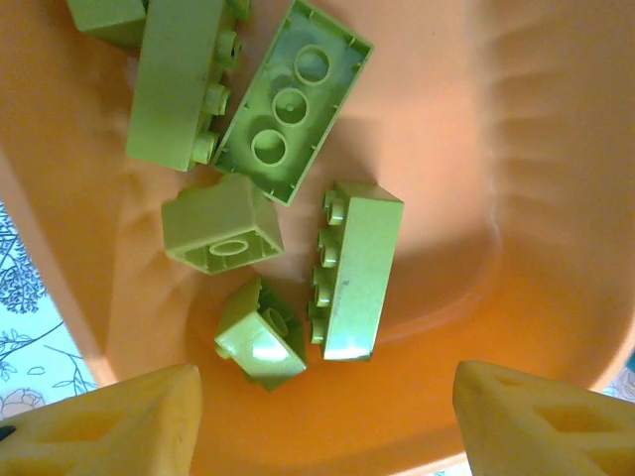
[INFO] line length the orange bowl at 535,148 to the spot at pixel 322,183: 0.08 m
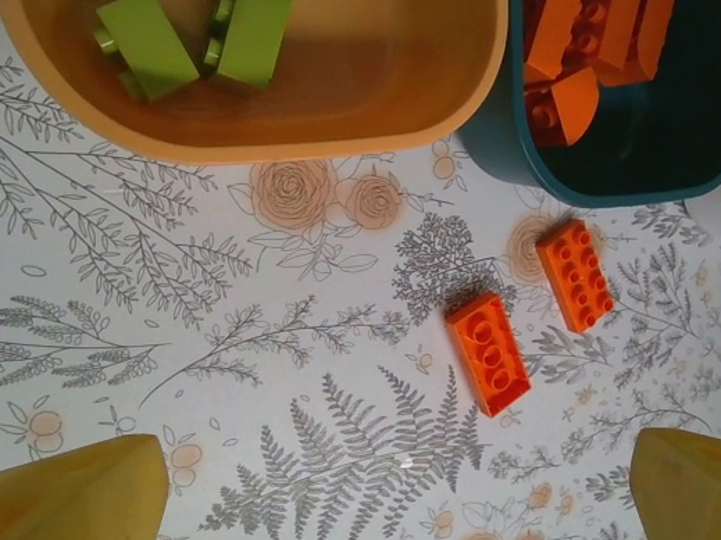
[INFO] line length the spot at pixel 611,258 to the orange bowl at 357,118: 0.20 m
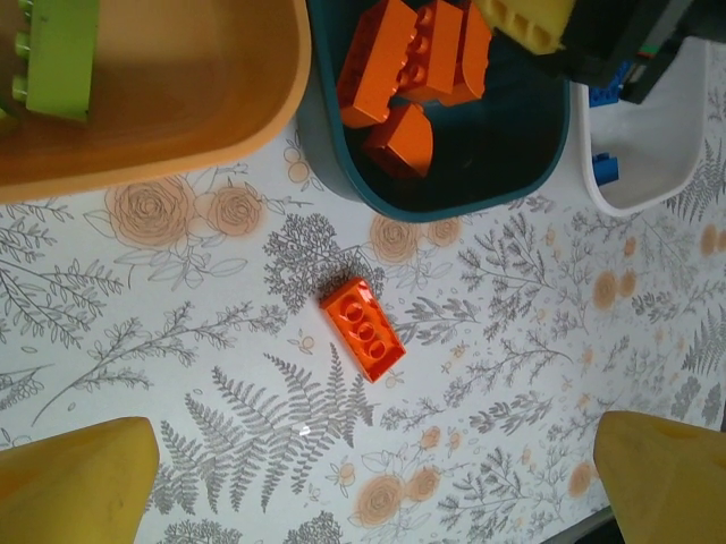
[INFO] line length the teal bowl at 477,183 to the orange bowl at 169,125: 0.18 m
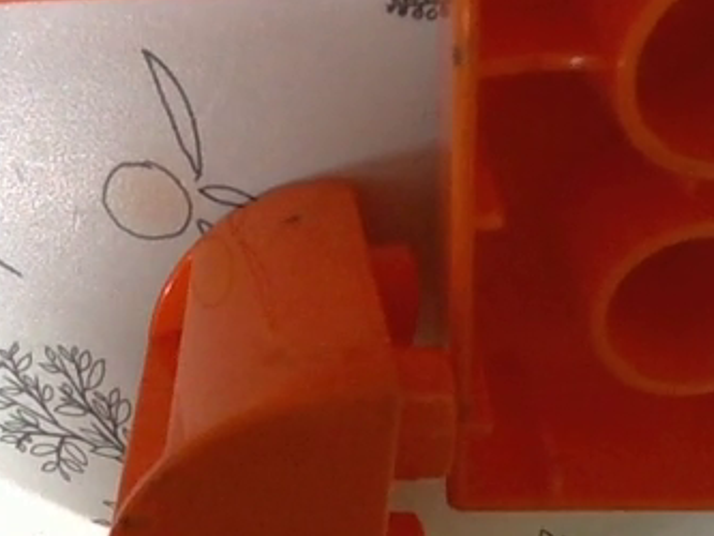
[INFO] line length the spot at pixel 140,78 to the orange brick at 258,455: 0.04 m
